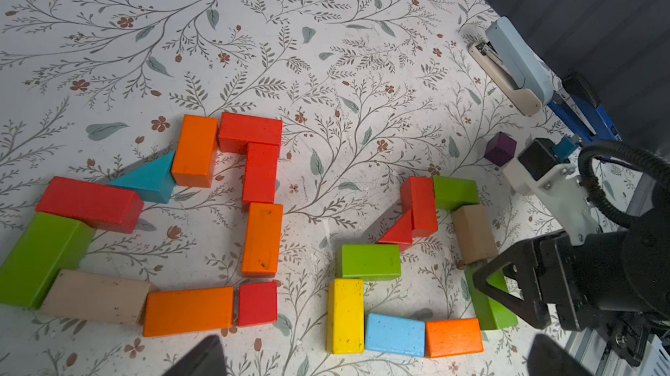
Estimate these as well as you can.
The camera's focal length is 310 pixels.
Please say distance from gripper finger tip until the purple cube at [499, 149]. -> 382 millimeters, roughly.
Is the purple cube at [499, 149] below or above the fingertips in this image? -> The purple cube at [499, 149] appears above the fingertips in the image.
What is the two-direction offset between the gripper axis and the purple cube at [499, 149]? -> Move 170 millimeters right and 78 millimeters down.
